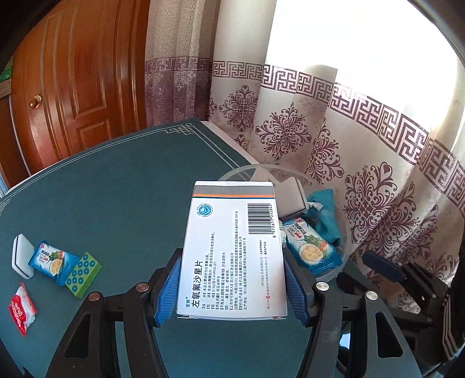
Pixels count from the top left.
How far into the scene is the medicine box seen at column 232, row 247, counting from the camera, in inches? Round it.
I'd say 4 in.

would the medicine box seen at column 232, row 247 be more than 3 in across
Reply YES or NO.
NO.

